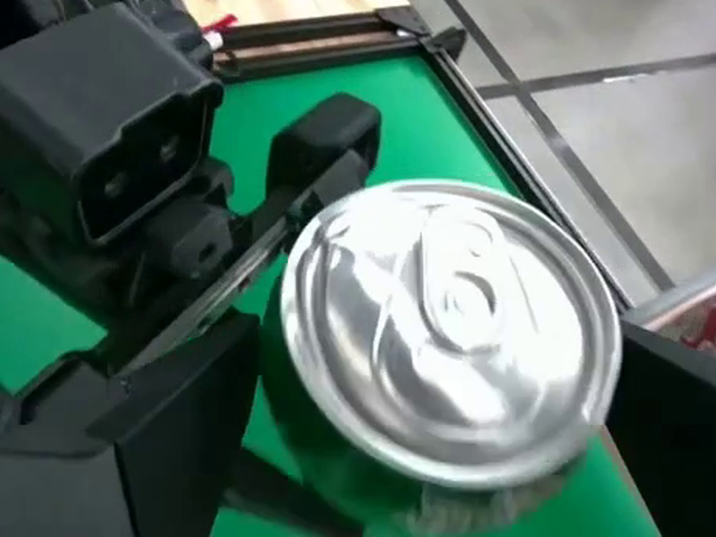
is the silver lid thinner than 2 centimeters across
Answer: nope
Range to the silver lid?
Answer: 6.8 centimeters
